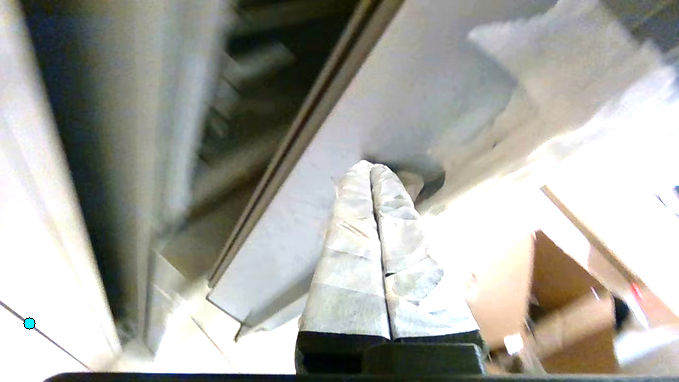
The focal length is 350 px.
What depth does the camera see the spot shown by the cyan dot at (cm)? 32.6 cm
